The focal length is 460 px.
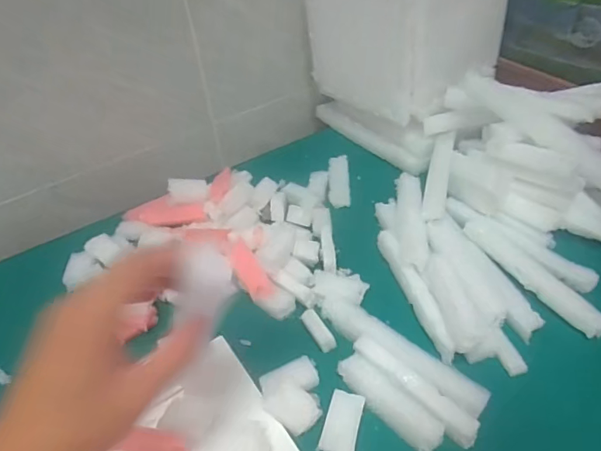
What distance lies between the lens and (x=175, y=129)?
2.348ft

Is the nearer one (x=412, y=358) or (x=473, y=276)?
(x=412, y=358)

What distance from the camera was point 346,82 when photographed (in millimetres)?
712

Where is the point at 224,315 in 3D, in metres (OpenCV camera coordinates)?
(-0.081, 0.097, 0.512)

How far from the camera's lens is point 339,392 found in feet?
1.390

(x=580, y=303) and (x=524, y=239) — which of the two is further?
(x=524, y=239)

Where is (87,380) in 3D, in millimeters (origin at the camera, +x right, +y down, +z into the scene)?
(-105, 77, 241)

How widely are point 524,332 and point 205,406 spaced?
0.319 meters

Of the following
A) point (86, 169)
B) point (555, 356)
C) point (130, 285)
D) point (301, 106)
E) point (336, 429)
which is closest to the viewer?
point (130, 285)

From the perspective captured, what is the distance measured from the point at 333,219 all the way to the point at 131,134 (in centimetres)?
32.5

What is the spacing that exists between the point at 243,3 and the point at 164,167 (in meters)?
0.269

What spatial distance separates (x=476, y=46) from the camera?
66.8cm

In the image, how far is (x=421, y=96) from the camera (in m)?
0.650

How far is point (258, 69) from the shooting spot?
2.436 feet

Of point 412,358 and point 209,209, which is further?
point 209,209

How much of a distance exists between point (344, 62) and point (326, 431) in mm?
520

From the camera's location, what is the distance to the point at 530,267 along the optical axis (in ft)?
1.686

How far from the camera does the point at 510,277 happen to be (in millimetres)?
503

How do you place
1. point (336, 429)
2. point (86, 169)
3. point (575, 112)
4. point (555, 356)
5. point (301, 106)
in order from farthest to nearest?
point (301, 106)
point (86, 169)
point (575, 112)
point (555, 356)
point (336, 429)

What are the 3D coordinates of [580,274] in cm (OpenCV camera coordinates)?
(32.0, 5.6, 50.6)

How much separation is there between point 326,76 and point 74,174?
0.398 m

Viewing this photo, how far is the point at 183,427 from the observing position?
407mm

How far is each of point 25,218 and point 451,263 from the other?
0.568 meters
